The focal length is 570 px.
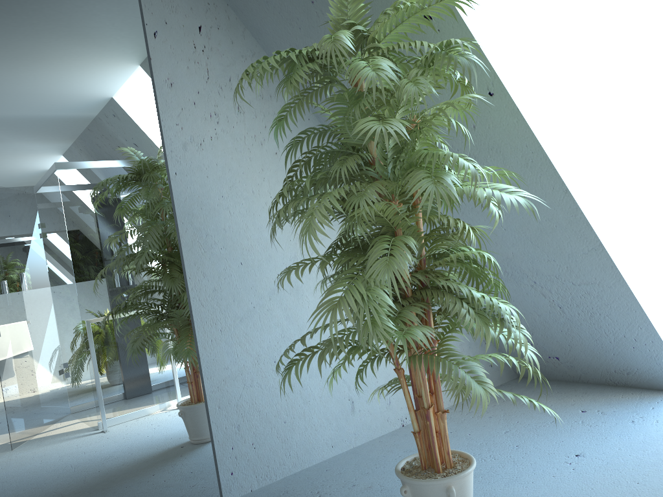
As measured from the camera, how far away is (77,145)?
245cm

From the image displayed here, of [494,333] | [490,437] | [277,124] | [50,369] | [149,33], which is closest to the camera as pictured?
[494,333]

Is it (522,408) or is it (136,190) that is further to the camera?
(522,408)

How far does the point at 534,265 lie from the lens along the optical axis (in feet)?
10.0

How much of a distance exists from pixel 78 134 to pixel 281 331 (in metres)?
1.32

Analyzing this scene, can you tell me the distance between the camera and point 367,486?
2567 mm

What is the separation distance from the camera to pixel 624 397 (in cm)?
317

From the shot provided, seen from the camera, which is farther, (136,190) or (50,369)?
(136,190)

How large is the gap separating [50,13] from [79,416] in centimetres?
170

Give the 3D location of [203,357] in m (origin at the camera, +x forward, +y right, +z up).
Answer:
(2.66, -0.59, -0.51)

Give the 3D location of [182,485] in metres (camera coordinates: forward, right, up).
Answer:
(2.56, -0.66, -1.06)

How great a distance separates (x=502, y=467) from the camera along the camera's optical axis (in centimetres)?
253

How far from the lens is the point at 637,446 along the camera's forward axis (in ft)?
8.22

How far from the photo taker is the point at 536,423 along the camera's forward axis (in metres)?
3.00

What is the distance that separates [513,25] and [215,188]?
1526mm

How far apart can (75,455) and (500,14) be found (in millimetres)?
2515

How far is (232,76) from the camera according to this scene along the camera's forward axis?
290 cm

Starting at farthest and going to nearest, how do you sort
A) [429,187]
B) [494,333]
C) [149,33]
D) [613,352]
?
1. [613,352]
2. [149,33]
3. [494,333]
4. [429,187]

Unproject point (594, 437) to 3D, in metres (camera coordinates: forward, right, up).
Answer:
(2.69, 1.23, -0.89)

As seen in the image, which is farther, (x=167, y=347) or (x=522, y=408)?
(x=522, y=408)

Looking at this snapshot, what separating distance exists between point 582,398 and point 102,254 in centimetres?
268

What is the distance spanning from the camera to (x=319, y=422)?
2.99 m

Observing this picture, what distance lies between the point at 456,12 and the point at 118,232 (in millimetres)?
1679
